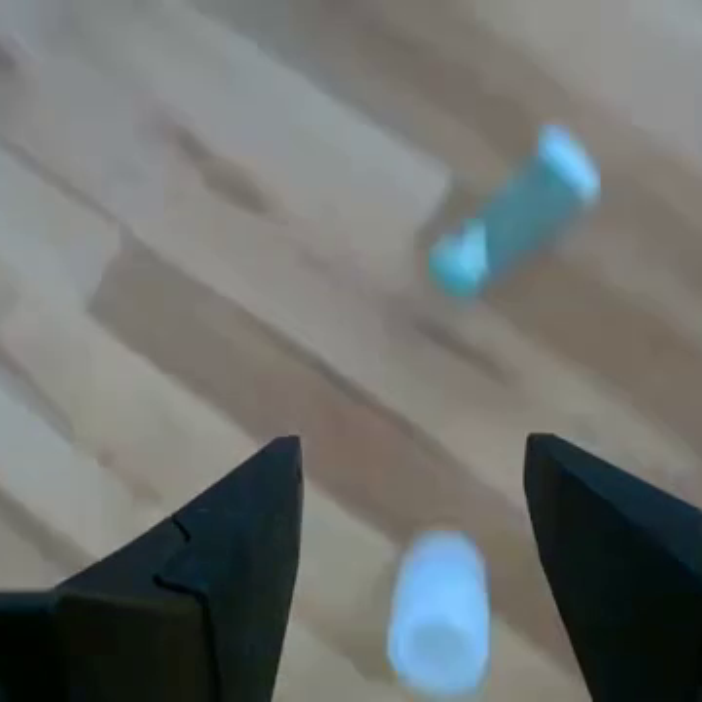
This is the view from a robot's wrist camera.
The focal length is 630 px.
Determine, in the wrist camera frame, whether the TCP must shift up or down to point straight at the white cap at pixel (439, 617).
Should be down.
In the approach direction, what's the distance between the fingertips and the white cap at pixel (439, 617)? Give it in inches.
Approximately 2.2 inches.
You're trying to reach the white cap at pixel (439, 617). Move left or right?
Looks like right.
